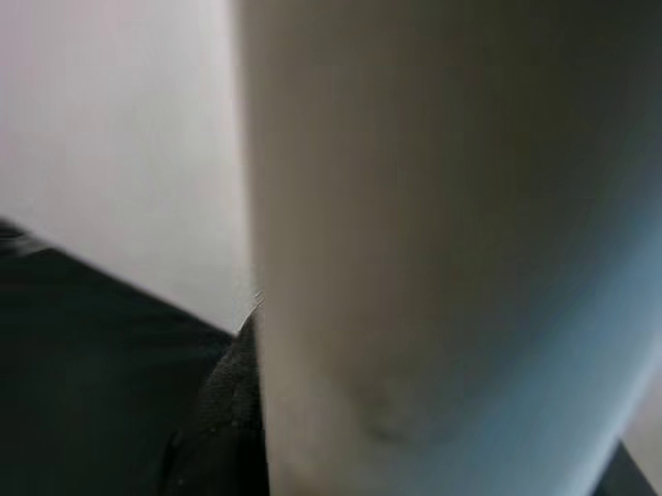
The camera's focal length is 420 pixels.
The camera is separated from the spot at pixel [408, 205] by 9.2 cm.
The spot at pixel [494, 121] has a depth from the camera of 5.0 cm.
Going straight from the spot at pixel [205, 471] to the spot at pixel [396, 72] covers 6.2 cm.
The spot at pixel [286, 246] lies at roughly 7.2 cm from the camera.
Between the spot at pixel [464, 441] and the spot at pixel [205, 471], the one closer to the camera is the spot at pixel [205, 471].
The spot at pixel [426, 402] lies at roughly 9.9 cm from the camera.
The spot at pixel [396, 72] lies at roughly 4.9 cm from the camera.
